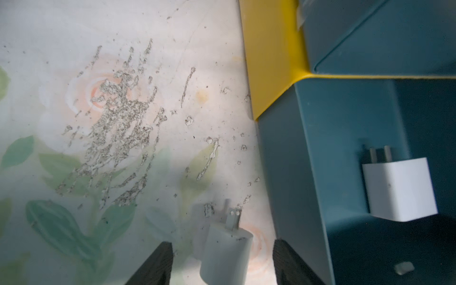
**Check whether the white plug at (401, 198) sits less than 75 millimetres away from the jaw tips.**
no

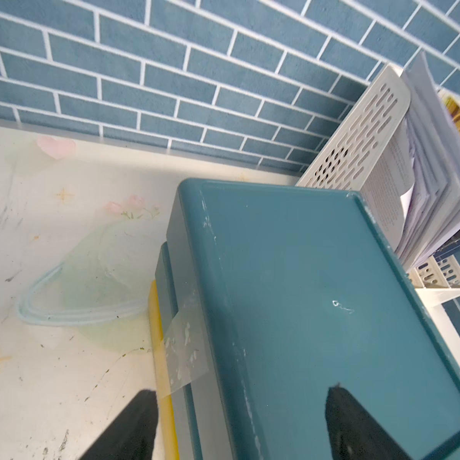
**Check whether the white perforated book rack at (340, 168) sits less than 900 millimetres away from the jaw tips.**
yes

